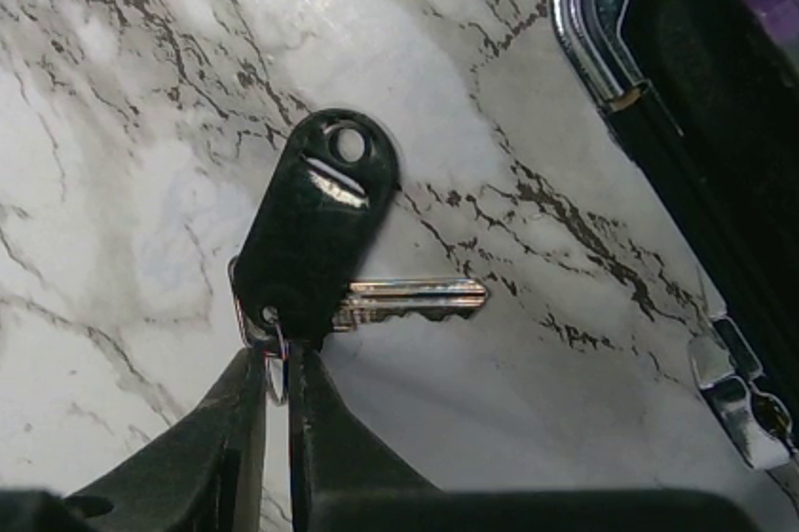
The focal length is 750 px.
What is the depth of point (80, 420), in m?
0.195
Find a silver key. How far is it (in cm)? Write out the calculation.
Position in the image: (437, 299)
Edge pixels: (338, 308), (486, 291)
Span in pixels = sqrt((486 - 338)**2 + (308 - 291)**2) = 149 px
Physical span ~ 2.9 cm
Distance from the camera = focal length * physical span / span in pixels = 750 * 2.9 / 149 = 14.6 cm
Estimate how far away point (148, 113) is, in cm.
15.2
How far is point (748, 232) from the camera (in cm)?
7.9
